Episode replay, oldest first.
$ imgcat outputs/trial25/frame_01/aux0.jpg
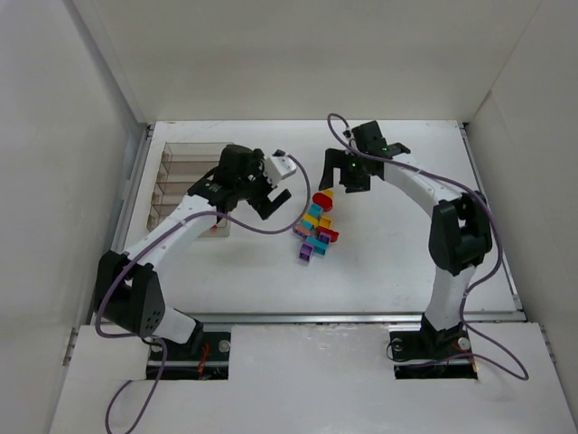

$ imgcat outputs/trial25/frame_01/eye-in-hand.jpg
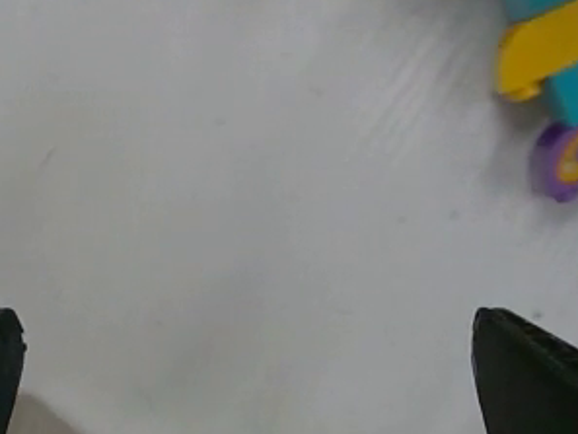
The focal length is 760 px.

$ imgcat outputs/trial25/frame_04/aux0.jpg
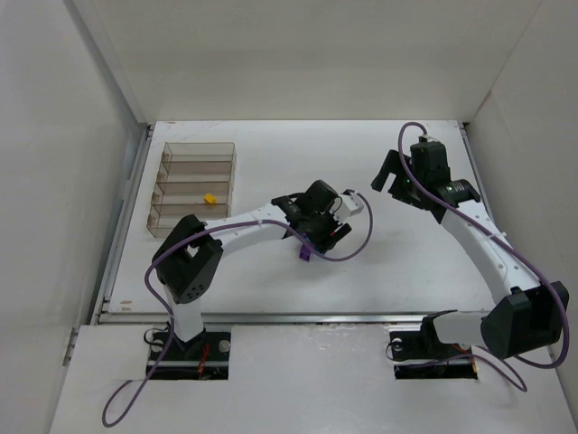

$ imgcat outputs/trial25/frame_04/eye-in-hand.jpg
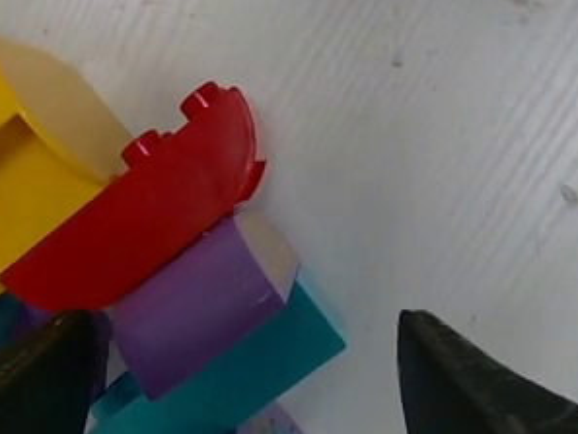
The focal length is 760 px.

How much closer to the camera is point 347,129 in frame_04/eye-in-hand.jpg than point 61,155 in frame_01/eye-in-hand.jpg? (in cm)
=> 13.3 centimeters
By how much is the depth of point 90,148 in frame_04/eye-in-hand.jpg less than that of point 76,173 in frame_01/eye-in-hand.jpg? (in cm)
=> 17.8 centimeters
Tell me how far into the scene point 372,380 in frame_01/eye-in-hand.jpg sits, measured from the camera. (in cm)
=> roughly 30.2 centimeters
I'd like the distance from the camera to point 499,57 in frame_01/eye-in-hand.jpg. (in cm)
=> roughly 25.5 centimeters
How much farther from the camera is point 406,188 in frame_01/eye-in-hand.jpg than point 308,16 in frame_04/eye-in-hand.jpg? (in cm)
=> 10.5 centimeters
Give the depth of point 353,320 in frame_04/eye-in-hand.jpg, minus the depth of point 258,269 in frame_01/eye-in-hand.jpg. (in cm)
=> -10.0 centimeters
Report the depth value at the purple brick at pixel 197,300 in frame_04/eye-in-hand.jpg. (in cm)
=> roughly 14.4 centimeters
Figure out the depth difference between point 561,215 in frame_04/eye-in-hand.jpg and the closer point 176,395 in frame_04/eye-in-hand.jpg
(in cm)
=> roughly 4.2 centimeters
